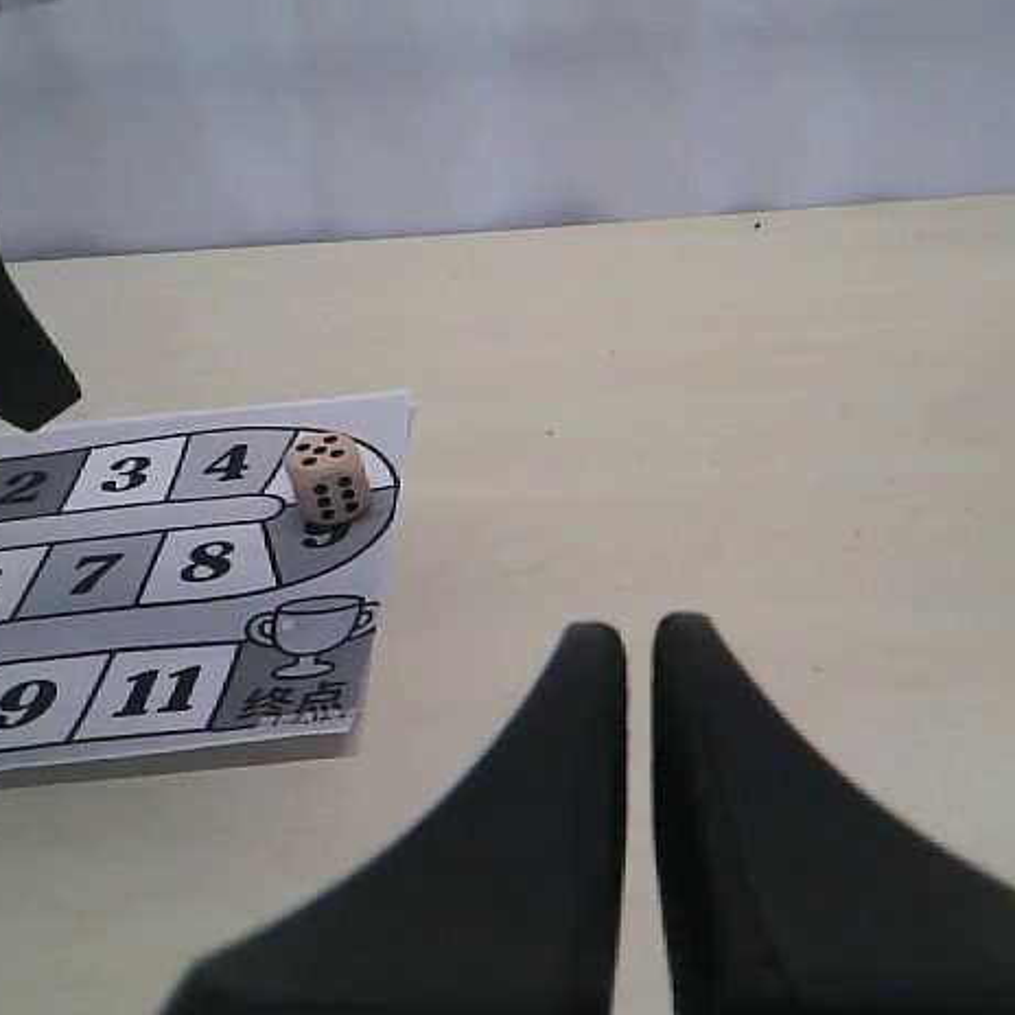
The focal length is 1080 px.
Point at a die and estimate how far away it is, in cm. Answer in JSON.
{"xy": [329, 475], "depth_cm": 43.0}
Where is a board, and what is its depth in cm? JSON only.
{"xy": [29, 731], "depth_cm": 36.4}
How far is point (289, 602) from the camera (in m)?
0.408
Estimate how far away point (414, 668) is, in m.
0.377
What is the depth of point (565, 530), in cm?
43.3
